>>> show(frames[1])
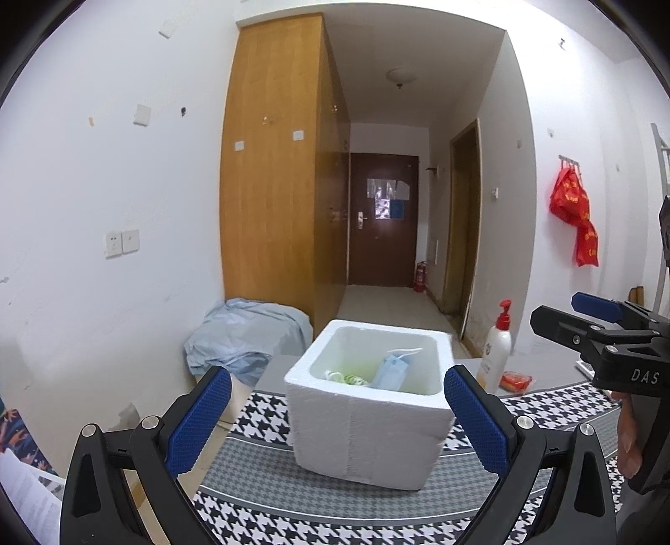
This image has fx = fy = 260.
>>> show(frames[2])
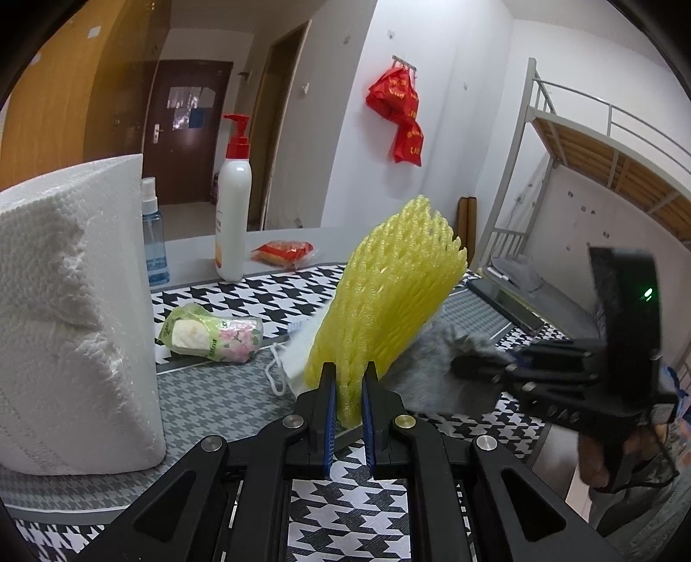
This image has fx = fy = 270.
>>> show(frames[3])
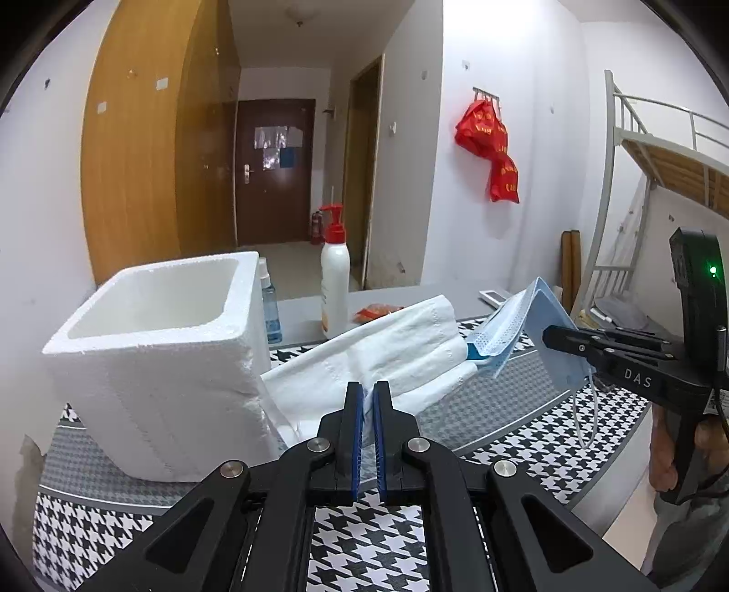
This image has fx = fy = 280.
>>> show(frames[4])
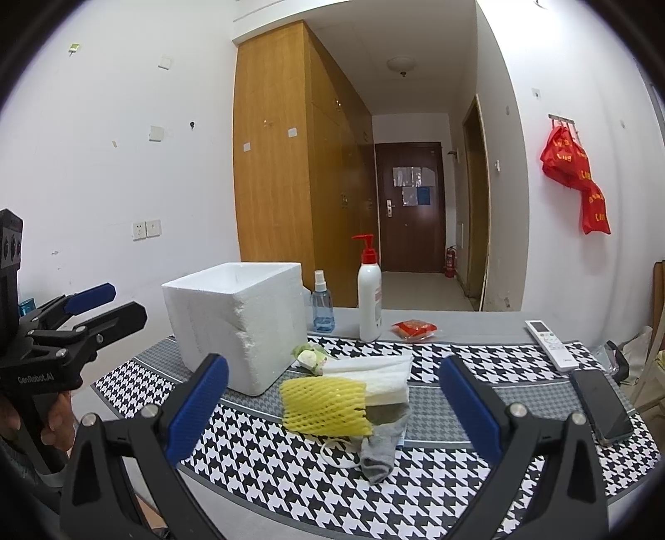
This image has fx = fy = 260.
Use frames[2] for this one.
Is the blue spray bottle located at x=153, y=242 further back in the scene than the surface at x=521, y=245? no
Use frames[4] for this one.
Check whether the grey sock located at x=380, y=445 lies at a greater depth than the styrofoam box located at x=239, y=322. no
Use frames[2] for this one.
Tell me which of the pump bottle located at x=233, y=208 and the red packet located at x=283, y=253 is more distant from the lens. the red packet
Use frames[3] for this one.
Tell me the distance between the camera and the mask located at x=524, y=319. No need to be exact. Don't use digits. one hundred sixty-eight millimetres
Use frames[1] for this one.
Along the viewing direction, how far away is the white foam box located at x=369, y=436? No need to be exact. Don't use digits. two hundred thirty-nine millimetres
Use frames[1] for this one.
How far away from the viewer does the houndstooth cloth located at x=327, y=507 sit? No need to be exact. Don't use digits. two hundred thirty-seven millimetres
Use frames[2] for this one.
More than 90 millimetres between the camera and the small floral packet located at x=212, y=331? yes
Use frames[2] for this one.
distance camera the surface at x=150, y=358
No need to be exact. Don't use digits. one hundred sixty-one millimetres
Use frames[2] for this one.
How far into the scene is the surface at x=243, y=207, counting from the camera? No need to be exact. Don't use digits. two hundred sixty-eight millimetres
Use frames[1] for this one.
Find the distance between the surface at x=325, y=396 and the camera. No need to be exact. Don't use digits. two hundred thirty-nine millimetres
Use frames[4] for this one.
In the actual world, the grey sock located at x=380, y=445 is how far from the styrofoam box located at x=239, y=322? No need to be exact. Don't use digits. two hundred sixteen millimetres
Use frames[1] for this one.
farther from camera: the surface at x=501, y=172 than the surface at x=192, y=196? yes
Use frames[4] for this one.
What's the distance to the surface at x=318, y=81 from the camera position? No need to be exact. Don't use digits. one thousand four hundred sixty-four millimetres
